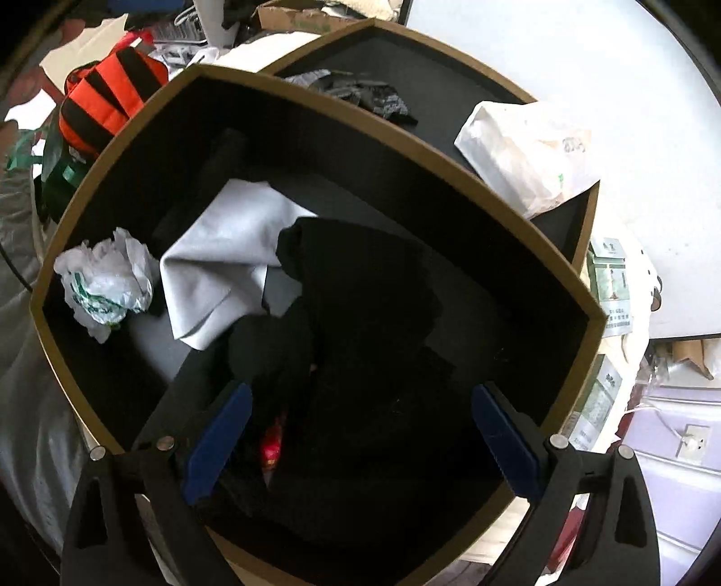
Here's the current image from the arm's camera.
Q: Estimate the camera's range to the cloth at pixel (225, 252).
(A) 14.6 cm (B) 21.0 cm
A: (A) 14.6 cm
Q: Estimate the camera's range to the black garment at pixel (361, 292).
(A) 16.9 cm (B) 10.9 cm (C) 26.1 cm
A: (A) 16.9 cm
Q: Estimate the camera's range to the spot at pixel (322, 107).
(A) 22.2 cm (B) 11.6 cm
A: (B) 11.6 cm
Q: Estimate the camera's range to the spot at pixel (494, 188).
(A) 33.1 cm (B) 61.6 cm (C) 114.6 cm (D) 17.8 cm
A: (D) 17.8 cm
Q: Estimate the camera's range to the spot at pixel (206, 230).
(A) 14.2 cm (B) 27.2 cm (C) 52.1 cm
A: (A) 14.2 cm
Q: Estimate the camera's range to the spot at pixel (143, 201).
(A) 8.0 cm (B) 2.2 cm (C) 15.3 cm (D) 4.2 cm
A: (C) 15.3 cm
